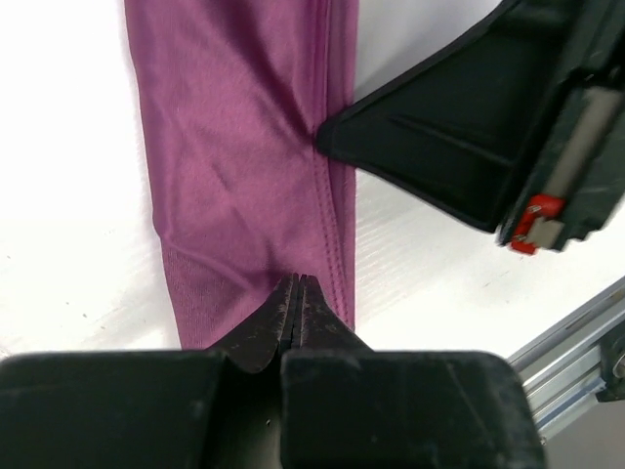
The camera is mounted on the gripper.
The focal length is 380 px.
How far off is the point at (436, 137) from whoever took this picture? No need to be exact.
0.13 m
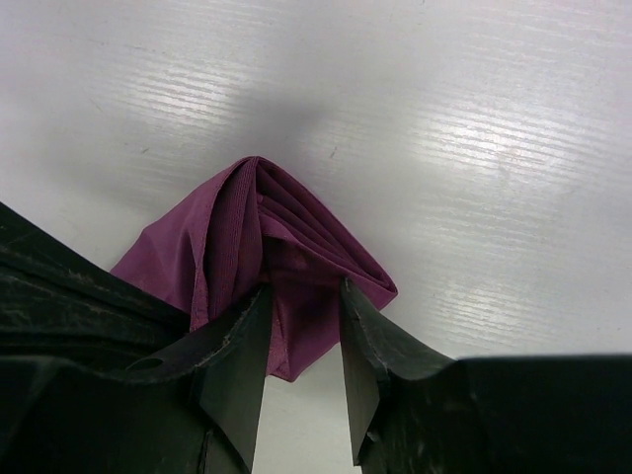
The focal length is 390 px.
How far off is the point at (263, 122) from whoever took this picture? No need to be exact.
0.17 m
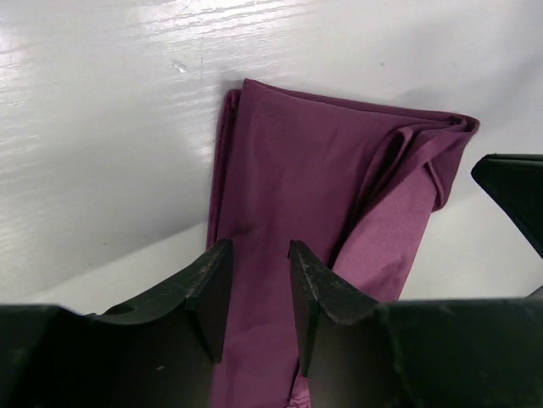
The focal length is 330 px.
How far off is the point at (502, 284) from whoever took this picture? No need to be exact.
0.40 m
